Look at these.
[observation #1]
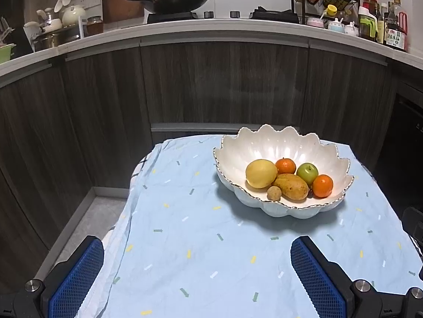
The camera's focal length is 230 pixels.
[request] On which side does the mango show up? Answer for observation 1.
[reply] Right.
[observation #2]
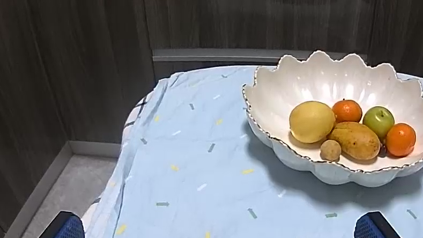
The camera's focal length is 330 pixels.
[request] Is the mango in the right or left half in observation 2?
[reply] Right.
